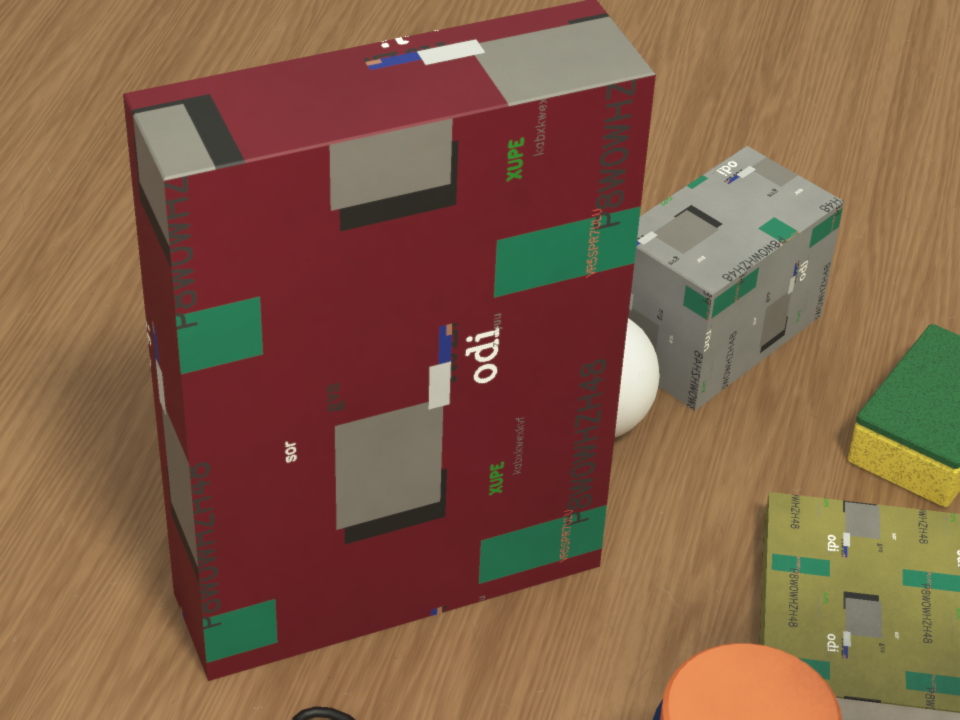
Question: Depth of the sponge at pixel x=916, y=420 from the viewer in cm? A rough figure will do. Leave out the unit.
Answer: 101

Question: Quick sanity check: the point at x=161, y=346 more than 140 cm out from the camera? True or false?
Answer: false

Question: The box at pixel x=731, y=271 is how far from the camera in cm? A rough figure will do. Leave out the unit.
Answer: 101

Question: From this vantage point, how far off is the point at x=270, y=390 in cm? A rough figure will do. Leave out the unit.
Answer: 81

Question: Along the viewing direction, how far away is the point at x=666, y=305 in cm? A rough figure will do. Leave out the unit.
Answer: 103

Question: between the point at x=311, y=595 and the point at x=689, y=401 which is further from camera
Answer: point at x=689, y=401

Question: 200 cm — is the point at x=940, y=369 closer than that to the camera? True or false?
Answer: true

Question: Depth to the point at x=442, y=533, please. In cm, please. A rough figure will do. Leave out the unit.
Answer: 91

